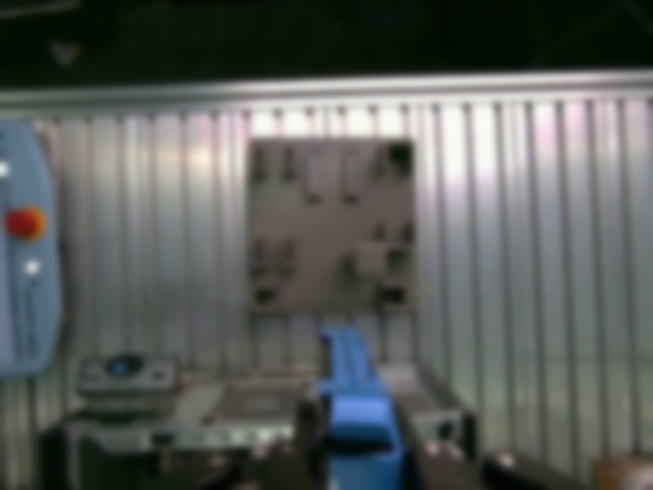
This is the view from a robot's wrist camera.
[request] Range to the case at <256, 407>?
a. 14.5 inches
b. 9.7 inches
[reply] a
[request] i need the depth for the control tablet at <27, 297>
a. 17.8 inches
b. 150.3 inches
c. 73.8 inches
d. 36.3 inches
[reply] a
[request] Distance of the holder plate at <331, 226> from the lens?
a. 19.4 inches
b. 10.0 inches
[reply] a
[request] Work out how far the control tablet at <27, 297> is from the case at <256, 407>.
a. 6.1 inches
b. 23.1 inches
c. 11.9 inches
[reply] c
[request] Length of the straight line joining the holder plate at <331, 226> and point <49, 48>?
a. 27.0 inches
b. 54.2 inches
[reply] b
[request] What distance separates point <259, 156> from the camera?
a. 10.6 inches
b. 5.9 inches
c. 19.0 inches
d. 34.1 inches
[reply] c
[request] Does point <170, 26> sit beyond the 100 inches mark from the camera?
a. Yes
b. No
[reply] b
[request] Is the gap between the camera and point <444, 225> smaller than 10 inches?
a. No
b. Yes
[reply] a
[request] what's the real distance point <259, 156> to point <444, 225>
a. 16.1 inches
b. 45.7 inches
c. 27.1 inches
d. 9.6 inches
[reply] d
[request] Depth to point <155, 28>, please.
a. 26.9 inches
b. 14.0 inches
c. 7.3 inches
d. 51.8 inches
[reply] d
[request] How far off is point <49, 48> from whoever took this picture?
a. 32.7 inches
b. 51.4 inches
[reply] b
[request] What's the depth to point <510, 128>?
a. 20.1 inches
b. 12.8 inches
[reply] a
